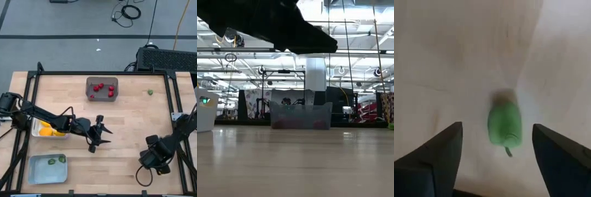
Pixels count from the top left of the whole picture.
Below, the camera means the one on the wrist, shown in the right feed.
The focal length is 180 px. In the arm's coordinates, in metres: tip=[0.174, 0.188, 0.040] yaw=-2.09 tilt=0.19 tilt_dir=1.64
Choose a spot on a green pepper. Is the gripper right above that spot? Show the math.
Green pepper: pixel (504, 125)
Going straight down, the gripper lands at: (503, 101)
Offset right in the picture ≈ 0.003 m
Offset up in the picture ≈ -0.011 m
Picture right, in the arm's axes = (cos(yaw), sin(yaw)) = (cos(-2.09), sin(-2.09)) = (-0.496, -0.868)
Picture up, in the arm's axes = (-sin(yaw), cos(yaw)) = (0.868, -0.496)
Move = offset right × picture right + offset up × picture up = 0.003 × (-0.496, -0.868) + (-0.011) × (0.868, -0.496) = (-0.011, 0.003) m
New position = tip + move = (0.174, 0.188) + (-0.011, 0.003) = (0.163, 0.191) m
Distance to move = √((-0.011)² + 0.003²) = 0.011 m
Lined up (within 0.02 m)? 0.011 < 0.02, so yes
